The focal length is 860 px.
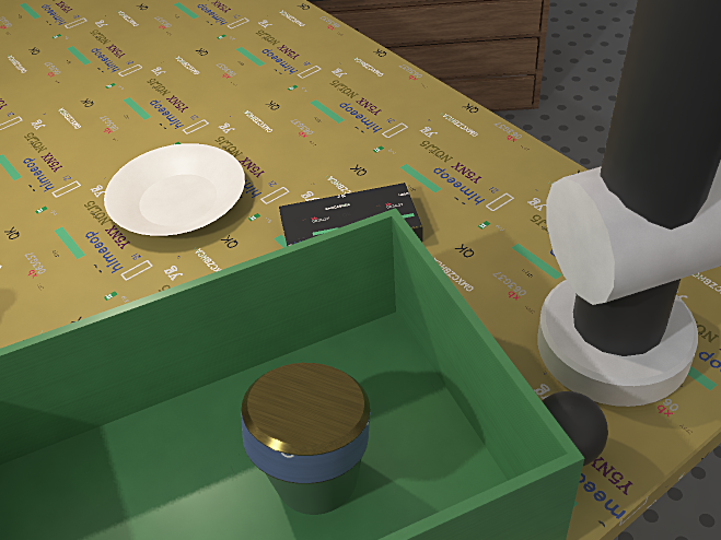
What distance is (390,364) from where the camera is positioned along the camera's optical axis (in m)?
0.737

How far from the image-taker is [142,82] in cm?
107.1

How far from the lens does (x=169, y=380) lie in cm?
70.9

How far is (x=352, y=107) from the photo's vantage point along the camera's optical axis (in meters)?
1.006

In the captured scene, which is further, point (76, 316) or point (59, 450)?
point (76, 316)

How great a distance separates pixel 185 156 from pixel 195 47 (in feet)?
0.826

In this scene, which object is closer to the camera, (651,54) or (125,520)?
(651,54)

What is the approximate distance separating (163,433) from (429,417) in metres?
0.217

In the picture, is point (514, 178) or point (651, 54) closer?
point (651, 54)

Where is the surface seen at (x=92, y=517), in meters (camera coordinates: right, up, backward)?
(-0.203, -0.188, -0.651)

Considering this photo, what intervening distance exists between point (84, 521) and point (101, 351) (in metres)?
0.129

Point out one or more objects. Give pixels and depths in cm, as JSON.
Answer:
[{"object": "can", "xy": [305, 423], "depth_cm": 55.2}, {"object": "plate", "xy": [174, 189], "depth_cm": 91.5}]

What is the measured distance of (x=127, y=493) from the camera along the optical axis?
2.179ft

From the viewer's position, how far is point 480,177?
90.4 centimetres

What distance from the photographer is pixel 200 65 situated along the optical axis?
1091 mm

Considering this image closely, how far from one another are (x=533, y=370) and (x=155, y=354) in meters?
0.312

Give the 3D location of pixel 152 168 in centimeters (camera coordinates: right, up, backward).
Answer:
(-22.6, 11.0, -92.9)

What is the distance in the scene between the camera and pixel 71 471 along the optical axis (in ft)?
2.232
